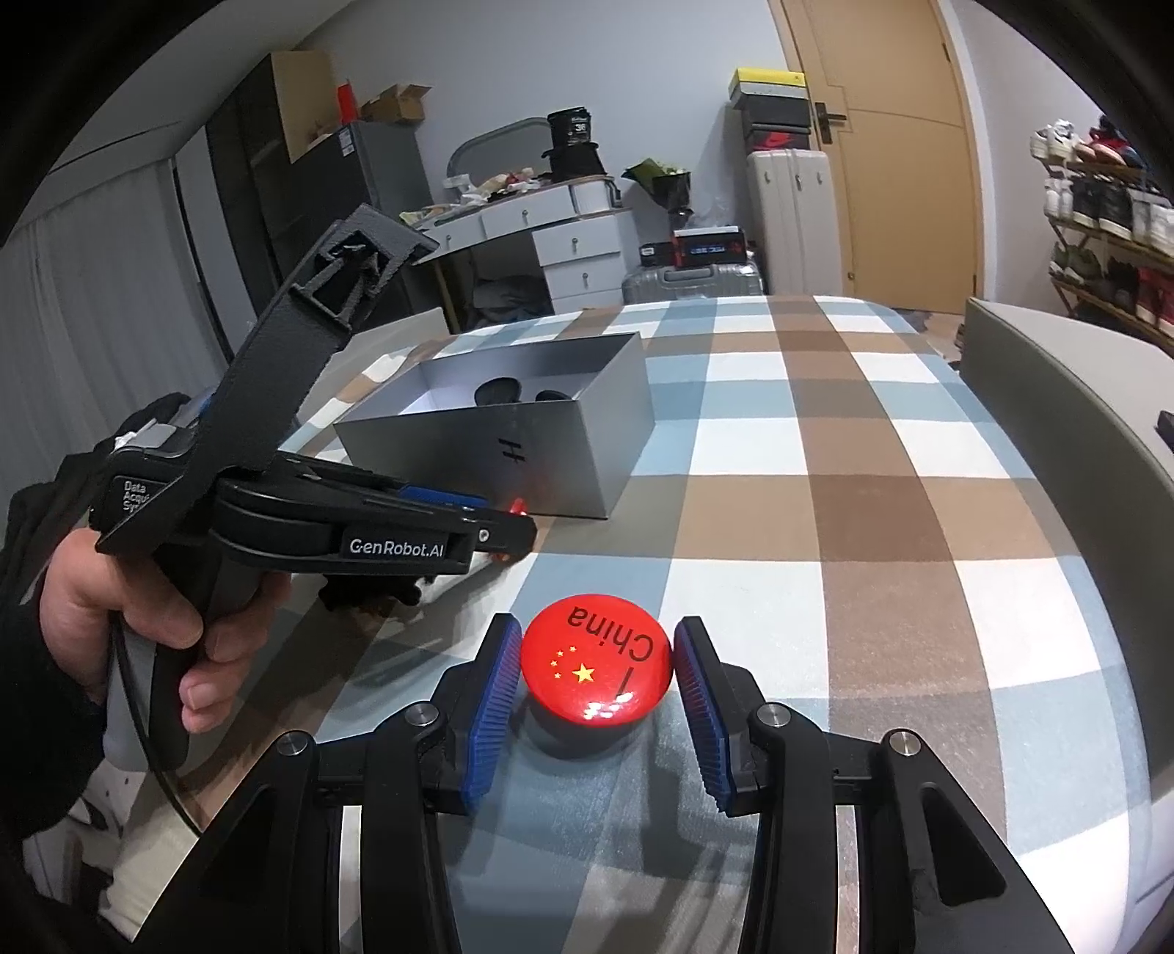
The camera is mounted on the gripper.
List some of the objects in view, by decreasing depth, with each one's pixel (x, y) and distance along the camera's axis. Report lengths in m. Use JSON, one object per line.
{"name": "silver suitcase", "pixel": [666, 283], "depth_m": 1.349}
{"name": "black round object", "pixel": [572, 126], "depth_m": 1.251}
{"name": "white suitcase", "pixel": [792, 191], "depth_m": 1.168}
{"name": "black round object", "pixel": [505, 390], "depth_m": 0.264}
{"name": "gray box", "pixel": [581, 423], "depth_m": 0.193}

